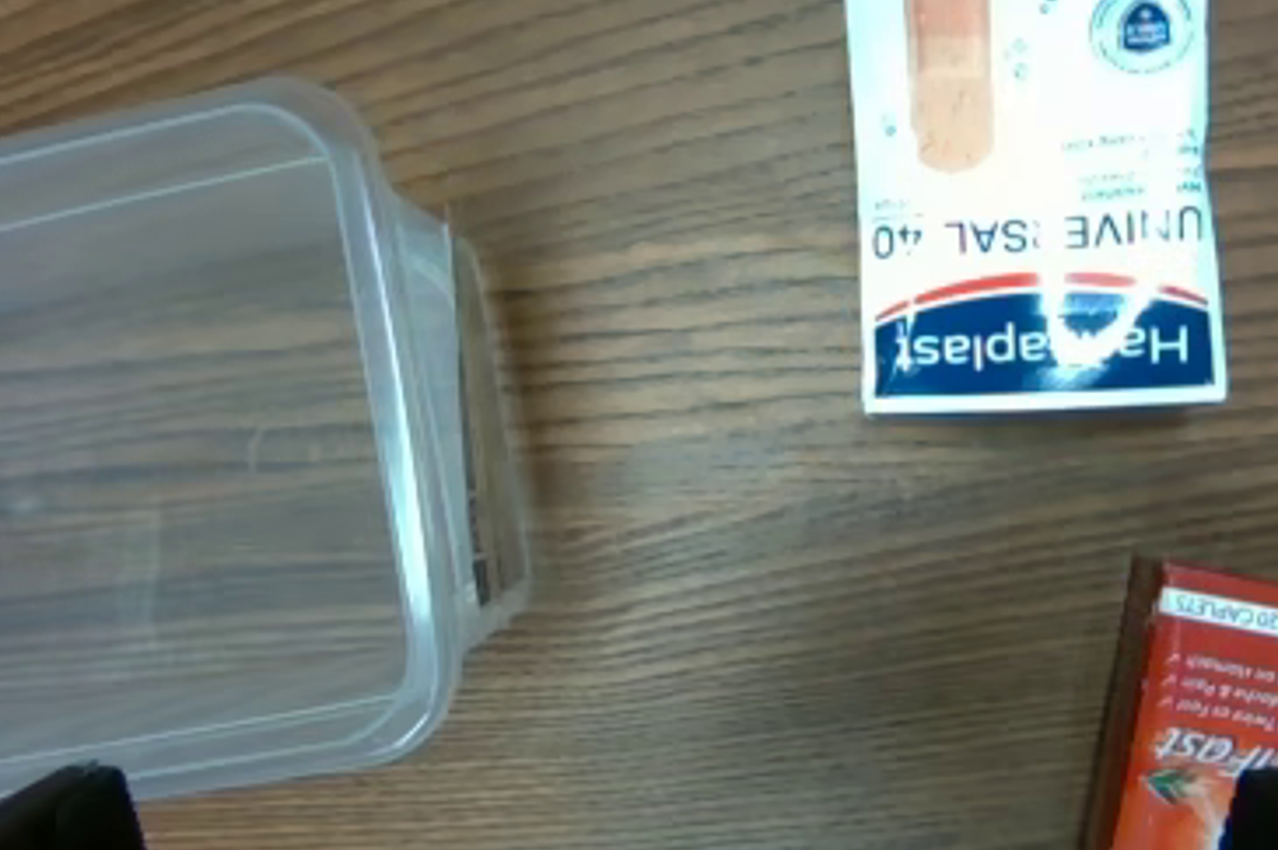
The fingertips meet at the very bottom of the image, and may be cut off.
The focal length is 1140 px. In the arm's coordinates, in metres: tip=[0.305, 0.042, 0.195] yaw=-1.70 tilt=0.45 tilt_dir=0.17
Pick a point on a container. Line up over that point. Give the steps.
Container: pixel (29, 418)
Where the gripper would land: (777, 551)
Offset right in the image ≈ -0.222 m
Offset up in the image ≈ 0.033 m
Image right, in the arm's axes = (cos(yaw), sin(yaw)) = (cos(-1.70), sin(-1.70)) = (-0.129, -0.992)
Image up, in the arm's axes = (-sin(yaw), cos(yaw)) = (0.992, -0.129)
Move = offset right × image right + offset up × image up = -0.222 × (-0.129, -0.992) + 0.033 × (0.992, -0.129) = (0.061, 0.216) m
Goal = tip + move = (0.305, 0.042) + (0.061, 0.216) = (0.366, 0.258) m
Length of the move = √(0.061² + 0.216²) = 0.224 m
Lined up before the move (within 0.02 m)? 0.224 ≥ 0.02, so no
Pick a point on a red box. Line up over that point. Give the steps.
Red box: pixel (1276, 676)
Where the gripper would land: (777, 551)
Offset right in the image ≈ 0.112 m
Offset up in the image ≈ -0.021 m
Image right, in the arm's axes = (cos(yaw), sin(yaw)) = (cos(-1.70), sin(-1.70)) = (-0.129, -0.992)
Image up, in the arm's axes = (-sin(yaw), cos(yaw)) = (0.992, -0.129)
Move = offset right × image right + offset up × image up = 0.112 × (-0.129, -0.992) + (-0.021) × (0.992, -0.129) = (-0.035, -0.108) m
Goal = tip + move = (0.305, 0.042) + (-0.035, -0.108) = (0.270, -0.066) m
Length of the move = √((-0.035)² + (-0.108)²) = 0.114 m
Lined up before the move (within 0.02 m)? 0.114 ≥ 0.02, so no
